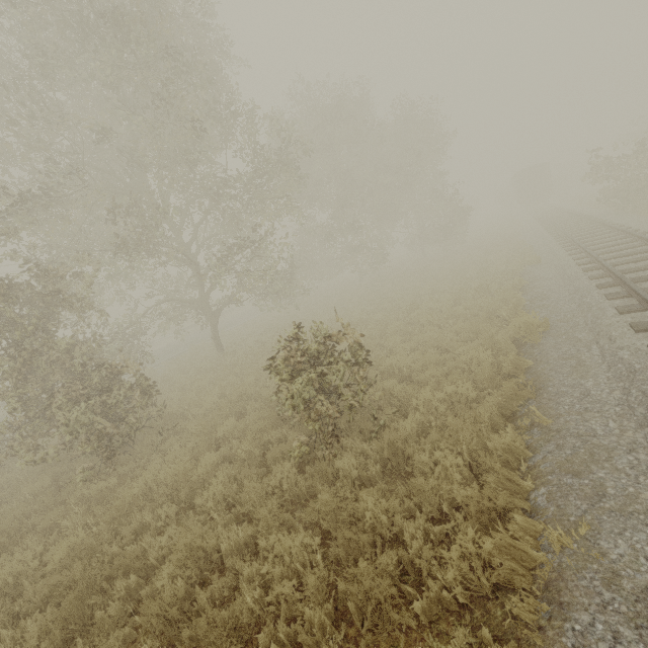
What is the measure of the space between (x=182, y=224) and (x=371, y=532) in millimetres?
15260

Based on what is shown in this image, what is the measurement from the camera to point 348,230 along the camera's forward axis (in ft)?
69.7

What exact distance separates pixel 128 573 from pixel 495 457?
579cm

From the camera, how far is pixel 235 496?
566 cm

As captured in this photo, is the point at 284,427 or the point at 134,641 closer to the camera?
the point at 134,641

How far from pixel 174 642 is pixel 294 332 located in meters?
4.50

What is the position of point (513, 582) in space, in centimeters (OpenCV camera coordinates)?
(179, 244, 305)

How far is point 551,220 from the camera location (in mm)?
24859

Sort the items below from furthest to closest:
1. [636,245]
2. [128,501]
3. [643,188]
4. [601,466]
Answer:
[643,188] > [636,245] > [128,501] > [601,466]

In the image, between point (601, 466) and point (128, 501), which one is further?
point (128, 501)

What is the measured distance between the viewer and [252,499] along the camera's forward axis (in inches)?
210

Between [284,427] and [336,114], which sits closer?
[284,427]

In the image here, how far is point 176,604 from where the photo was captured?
3.91 meters

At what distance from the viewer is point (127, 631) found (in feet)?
13.0

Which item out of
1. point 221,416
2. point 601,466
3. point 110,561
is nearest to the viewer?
point 601,466

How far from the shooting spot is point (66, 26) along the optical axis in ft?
32.6

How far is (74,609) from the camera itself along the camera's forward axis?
4.18 m

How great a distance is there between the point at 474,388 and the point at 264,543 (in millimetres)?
4345

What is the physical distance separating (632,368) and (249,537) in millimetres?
6266

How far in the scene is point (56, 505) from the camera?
753cm

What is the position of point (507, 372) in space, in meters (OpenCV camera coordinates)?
(3.71, 0.97, 6.54)

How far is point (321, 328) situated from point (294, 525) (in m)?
3.46

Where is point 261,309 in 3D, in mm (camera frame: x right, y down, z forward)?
(-3366, -794, 17516)
